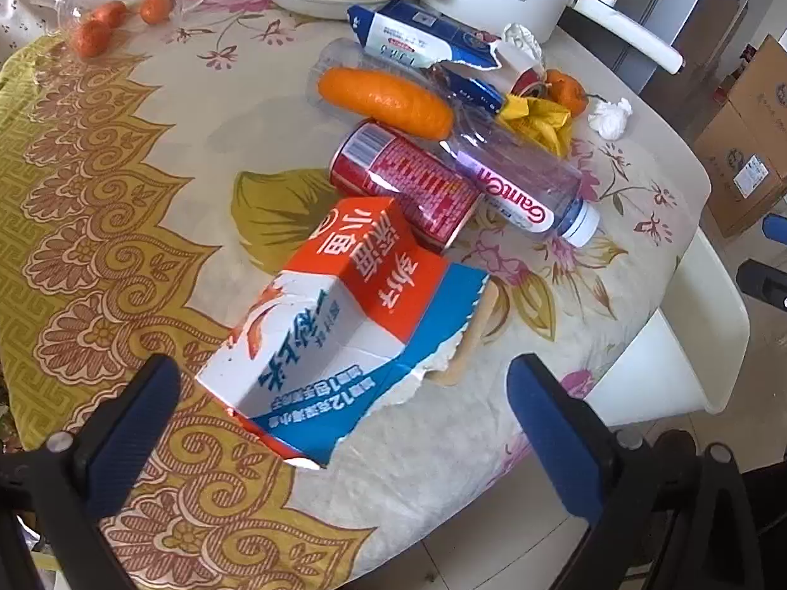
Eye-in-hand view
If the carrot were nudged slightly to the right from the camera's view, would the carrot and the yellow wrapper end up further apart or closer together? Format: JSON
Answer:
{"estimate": "closer together"}
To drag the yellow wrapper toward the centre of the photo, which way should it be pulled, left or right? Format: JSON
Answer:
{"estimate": "left"}
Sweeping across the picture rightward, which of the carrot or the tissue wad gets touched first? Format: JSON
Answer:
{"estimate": "the carrot"}
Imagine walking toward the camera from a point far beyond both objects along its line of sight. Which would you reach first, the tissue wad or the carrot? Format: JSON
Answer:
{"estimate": "the tissue wad"}
